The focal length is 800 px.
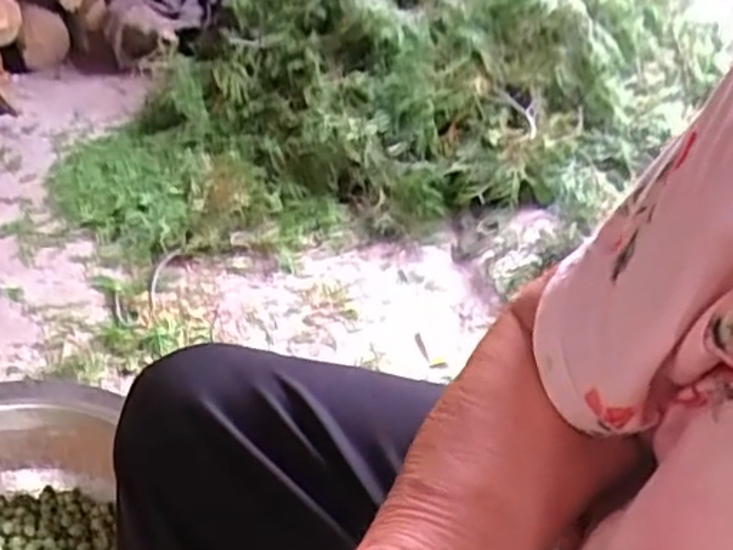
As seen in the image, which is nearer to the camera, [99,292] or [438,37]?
[99,292]

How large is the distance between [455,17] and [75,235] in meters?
0.775

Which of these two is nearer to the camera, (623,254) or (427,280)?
(623,254)

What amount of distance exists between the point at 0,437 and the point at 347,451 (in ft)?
1.795

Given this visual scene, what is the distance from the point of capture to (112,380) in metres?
1.026

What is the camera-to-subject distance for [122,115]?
5.192ft

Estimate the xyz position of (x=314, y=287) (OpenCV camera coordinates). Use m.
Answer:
(-0.081, 0.021, 1.193)

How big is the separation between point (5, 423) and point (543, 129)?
948 millimetres

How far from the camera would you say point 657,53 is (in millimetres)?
1603

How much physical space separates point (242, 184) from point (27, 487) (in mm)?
606

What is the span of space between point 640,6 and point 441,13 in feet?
1.318

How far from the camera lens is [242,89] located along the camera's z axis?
1.492 metres

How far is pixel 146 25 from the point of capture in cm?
175.1

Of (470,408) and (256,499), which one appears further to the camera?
(256,499)

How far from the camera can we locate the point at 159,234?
1.254 metres

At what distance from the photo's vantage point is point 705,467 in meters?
0.262

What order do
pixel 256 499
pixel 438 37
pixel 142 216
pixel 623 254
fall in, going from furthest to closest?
pixel 438 37 > pixel 142 216 > pixel 256 499 > pixel 623 254

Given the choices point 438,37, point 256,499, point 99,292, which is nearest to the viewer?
point 256,499

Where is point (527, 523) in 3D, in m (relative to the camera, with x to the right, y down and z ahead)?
(0.064, 0.100, 0.322)

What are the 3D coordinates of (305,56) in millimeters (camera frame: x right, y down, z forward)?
(-116, -383, 1495)

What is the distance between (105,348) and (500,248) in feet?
1.892

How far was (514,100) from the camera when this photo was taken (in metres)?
1.375

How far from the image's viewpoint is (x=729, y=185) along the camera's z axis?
255mm
